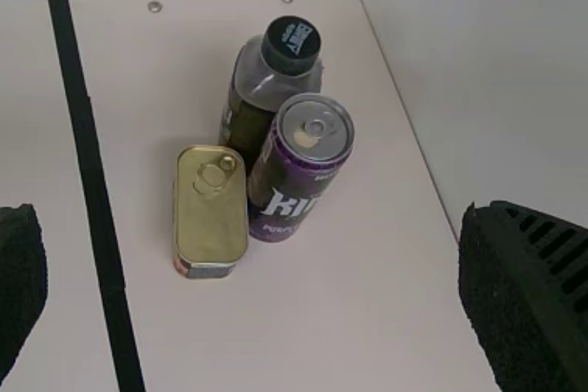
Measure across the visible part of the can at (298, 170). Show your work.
True size ≈ 5.0 cm
Endpoints: (262, 152), (327, 185)
Apparent size = √((327 - 262)² + (185 - 152)²) = 73 px
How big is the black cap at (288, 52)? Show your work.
True size ≈ 4.1 cm
Endpoints: (282, 72), (300, 19)
Apparent size = √((300 - 282)² + (72 - 19)²) = 56 px
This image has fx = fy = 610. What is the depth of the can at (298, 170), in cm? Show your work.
Distance from the camera = focal length · true size / apparent size = 610 · 5.0 / 73 = 41.8 cm
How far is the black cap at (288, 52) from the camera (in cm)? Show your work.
Distance from the camera = focal length · true size / apparent size = 610 · 4.1 / 56 = 44.7 cm
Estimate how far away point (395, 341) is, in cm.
52.0
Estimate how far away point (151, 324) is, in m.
0.476
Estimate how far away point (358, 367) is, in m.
0.503
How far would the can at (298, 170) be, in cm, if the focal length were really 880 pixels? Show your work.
Distance from the camera = focal length · true size / apparent size = 880 · 5.0 / 73 = 60.3 cm
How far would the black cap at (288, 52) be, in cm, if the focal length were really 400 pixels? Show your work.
Distance from the camera = focal length · true size / apparent size = 400 · 4.1 / 56 = 29.3 cm
